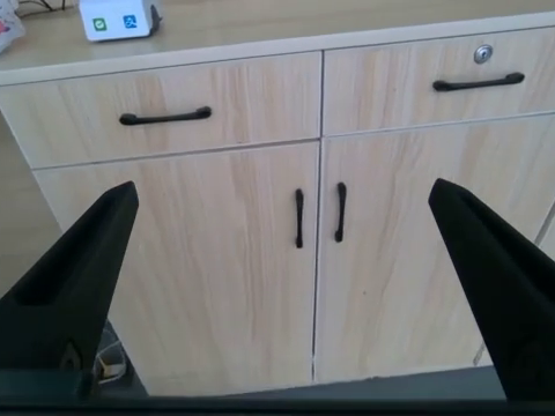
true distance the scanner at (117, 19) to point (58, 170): 0.207 m
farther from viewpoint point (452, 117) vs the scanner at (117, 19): Point (452, 117)
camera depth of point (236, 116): 0.466 m
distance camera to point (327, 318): 0.791 m
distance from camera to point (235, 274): 0.653 m
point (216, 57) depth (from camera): 0.413 m
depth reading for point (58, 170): 0.482 m
